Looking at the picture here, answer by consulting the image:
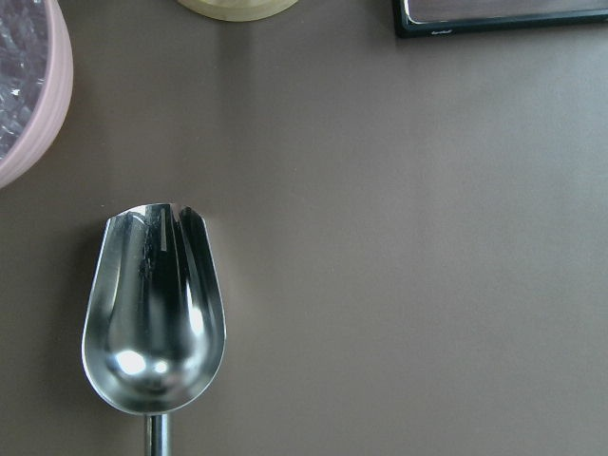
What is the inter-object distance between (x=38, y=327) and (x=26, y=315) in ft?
0.041

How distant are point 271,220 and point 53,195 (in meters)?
0.166

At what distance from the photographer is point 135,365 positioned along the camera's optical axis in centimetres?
31.4

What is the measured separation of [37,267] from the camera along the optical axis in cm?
33.3

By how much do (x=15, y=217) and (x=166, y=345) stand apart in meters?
0.151

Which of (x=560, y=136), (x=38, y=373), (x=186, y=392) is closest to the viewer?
(x=186, y=392)

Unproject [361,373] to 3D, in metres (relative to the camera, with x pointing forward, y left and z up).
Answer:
(0.351, -0.045, -0.118)

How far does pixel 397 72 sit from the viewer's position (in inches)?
13.74

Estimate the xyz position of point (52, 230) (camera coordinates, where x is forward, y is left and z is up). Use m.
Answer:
(0.333, 0.192, -0.003)

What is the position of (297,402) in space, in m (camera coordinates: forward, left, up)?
(0.348, 0.006, -0.139)

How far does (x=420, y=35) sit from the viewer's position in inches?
13.53

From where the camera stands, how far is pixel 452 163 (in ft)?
1.159

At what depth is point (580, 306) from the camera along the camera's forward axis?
1.190 ft

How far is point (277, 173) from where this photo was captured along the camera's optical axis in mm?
344

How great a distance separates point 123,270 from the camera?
31.6 cm

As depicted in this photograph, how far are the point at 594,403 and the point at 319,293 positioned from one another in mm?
249

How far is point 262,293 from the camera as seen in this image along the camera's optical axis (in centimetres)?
34.5

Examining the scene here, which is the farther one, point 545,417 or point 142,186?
point 545,417

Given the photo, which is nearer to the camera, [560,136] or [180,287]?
[180,287]

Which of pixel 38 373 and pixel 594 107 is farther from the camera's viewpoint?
pixel 594 107

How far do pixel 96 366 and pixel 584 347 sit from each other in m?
0.380

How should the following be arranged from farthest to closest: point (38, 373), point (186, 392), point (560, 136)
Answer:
point (560, 136) → point (38, 373) → point (186, 392)

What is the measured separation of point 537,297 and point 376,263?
0.448 ft
